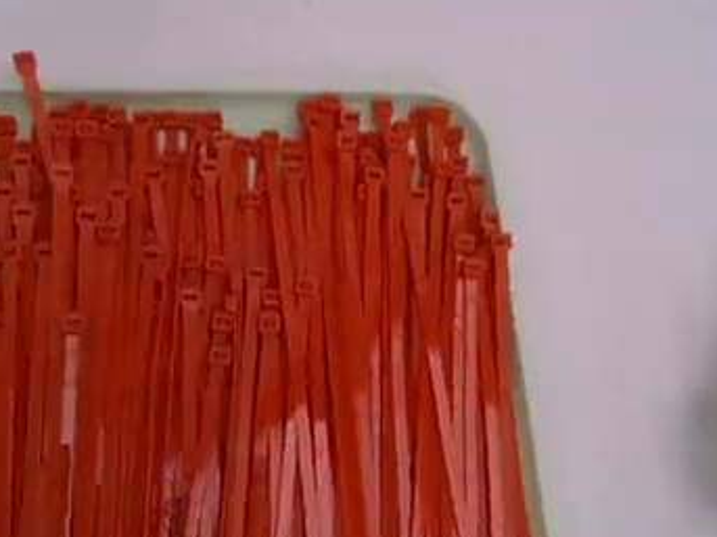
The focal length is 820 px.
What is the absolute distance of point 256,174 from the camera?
0.378 meters

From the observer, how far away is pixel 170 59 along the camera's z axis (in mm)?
387

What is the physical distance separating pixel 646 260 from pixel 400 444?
0.539 ft

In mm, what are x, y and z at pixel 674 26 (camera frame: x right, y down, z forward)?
(171, -132, 475)

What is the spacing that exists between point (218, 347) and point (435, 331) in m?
0.098

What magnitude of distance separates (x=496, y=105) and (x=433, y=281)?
10.8 cm

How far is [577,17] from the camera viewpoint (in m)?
0.459

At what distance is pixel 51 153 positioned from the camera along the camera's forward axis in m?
0.342

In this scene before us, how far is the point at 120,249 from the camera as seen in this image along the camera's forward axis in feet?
1.115

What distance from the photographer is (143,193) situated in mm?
354

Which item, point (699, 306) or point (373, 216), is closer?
point (373, 216)

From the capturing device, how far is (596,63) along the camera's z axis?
453 mm

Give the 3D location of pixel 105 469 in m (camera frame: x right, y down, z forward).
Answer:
(-0.101, 0.080, 0.314)

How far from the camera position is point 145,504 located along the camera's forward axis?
0.312 m

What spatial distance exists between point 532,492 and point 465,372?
60 mm

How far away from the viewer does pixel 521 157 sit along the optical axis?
1.385 feet

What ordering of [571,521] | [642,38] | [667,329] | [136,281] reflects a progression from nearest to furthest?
[136,281]
[571,521]
[667,329]
[642,38]

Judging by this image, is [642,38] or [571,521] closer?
[571,521]

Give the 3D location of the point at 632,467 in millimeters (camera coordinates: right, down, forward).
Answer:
(127, 93, 388)

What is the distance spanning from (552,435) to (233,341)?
6.08 inches

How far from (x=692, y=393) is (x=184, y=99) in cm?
28.0

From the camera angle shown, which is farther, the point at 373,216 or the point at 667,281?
the point at 667,281

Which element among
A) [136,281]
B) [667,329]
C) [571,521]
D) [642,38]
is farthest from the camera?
[642,38]
